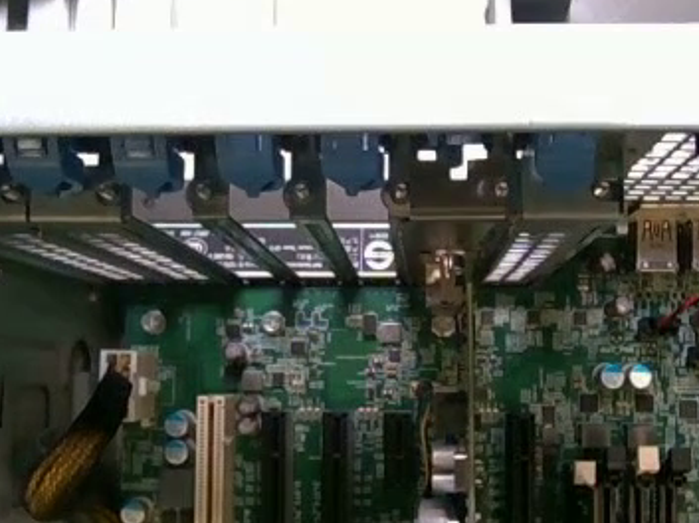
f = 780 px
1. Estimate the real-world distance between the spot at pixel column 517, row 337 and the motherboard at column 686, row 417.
6.2 centimetres
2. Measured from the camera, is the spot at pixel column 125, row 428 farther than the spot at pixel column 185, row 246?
yes
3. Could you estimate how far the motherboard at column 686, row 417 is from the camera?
25.3 centimetres
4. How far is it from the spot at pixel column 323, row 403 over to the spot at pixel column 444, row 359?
4.4 centimetres
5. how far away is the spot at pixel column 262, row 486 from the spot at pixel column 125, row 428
5.2 centimetres
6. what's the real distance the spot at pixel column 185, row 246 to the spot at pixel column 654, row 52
12.9 centimetres
